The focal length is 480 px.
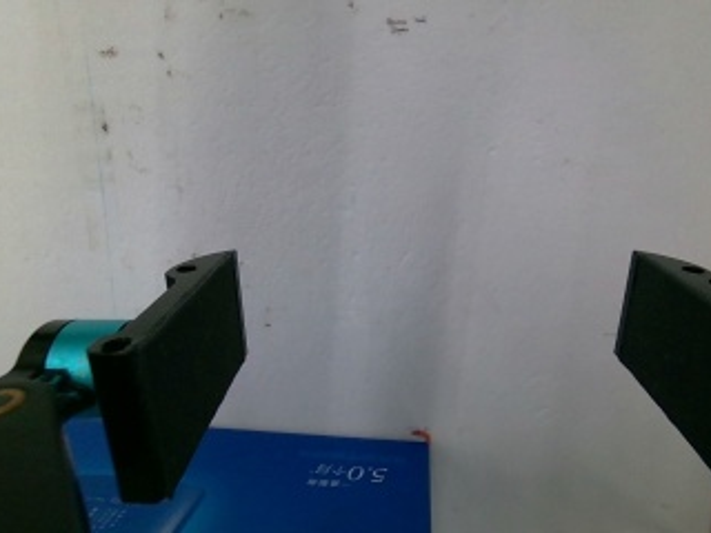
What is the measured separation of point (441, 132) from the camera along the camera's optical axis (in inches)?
7.99

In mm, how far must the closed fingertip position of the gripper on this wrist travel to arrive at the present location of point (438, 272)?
105

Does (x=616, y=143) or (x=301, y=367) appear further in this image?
(x=301, y=367)

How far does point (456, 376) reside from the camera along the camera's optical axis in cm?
22.3

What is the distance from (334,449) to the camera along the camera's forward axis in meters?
0.225

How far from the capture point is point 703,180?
193 mm

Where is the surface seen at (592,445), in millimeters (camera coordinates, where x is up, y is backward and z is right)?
(-85, -222, 113)

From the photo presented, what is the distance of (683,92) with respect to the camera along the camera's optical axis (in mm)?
188

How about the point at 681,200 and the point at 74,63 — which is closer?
the point at 681,200

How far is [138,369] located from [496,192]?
0.171m

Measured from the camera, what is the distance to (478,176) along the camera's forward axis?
20.5 cm

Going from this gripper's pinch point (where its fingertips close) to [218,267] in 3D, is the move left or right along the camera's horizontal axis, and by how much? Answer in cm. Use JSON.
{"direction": "left", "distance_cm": 4.5}

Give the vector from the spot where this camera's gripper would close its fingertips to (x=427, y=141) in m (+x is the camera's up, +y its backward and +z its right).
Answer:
(0.060, -0.093, 0.013)

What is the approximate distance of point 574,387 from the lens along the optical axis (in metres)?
0.217

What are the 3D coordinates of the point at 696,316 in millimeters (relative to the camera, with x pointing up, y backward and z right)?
(-9, -79, 59)

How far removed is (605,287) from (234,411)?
0.605 feet

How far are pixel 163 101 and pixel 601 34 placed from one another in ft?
0.613

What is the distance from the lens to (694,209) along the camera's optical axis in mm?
196

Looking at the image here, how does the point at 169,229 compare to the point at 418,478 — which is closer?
the point at 418,478

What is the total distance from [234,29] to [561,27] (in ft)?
0.445

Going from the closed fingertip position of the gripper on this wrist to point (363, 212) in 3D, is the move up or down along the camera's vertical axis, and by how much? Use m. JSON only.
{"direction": "up", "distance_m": 0.031}

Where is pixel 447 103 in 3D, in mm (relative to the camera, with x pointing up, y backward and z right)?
(69, -200, 39)

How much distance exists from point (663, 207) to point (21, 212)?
0.290 metres

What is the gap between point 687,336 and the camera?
0.081 m
